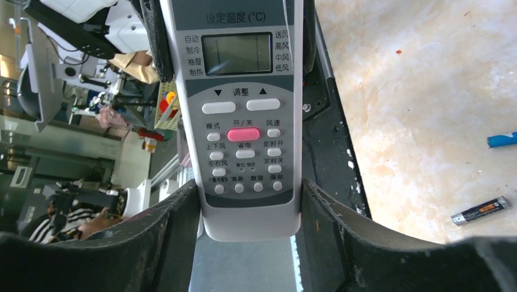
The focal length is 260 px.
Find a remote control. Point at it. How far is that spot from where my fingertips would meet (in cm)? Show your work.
Where the fingertips would meet: at (251, 184), depth ≈ 14.9 cm
Remote control: at (236, 38), depth ≈ 9.8 cm
Ahead = object depth - fingertip depth = 9.8 - 14.9 = -5.1 cm
Right of the fingertips ≈ -0.4 cm
Down from the fingertips ≈ -6.1 cm
Distance = sqrt(ahead^2 + right^2 + down^2) = sqrt((-5.1)^2 + (-0.4)^2 + (-6.1)^2) = 8.0 cm
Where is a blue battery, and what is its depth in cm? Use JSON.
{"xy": [501, 140], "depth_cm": 21.9}
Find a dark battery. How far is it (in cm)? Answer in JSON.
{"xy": [496, 205], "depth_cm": 21.2}
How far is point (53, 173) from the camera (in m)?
4.43
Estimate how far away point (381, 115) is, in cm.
32.3
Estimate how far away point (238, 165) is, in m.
0.12
